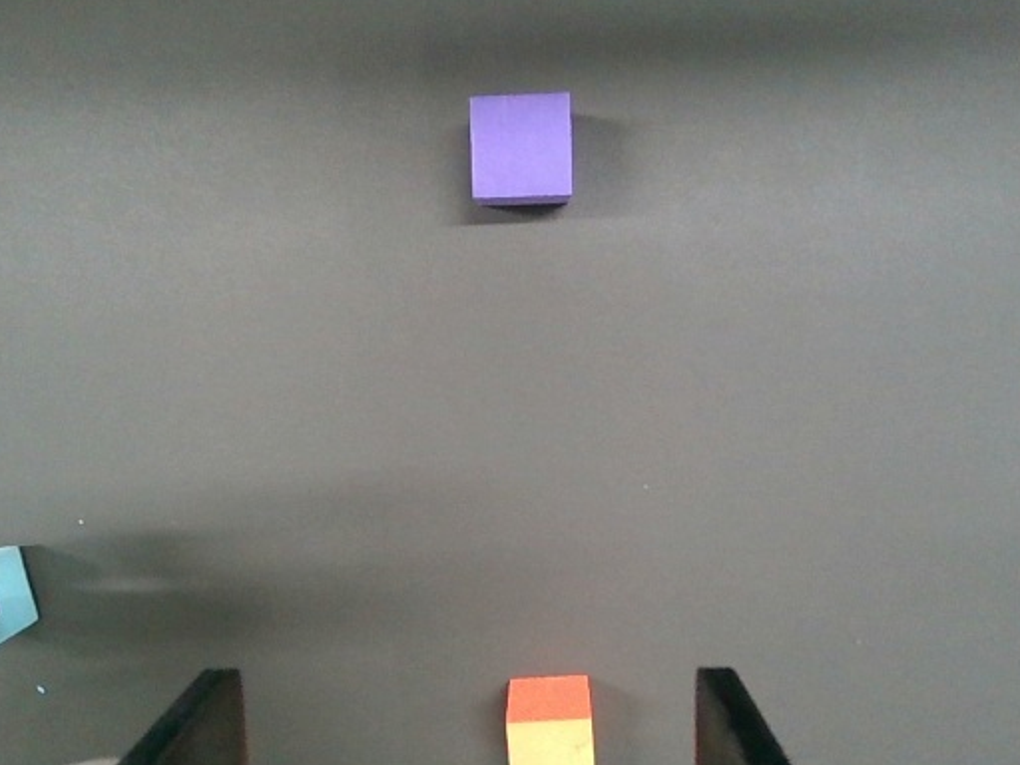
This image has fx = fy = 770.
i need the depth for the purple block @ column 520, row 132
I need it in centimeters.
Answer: The z-distance from the camera to the purple block @ column 520, row 132 is 46.7 cm.
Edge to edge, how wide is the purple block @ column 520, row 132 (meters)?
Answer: The physical width of the purple block @ column 520, row 132 comes out to 0.061 m.
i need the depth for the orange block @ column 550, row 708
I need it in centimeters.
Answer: From where the picture was taken, the orange block @ column 550, row 708 is about 55.3 cm away.
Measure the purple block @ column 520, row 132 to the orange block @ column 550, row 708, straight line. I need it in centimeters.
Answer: The segment joining the purple block @ column 520, row 132 and the orange block @ column 550, row 708 has a length of 39.2 cm.
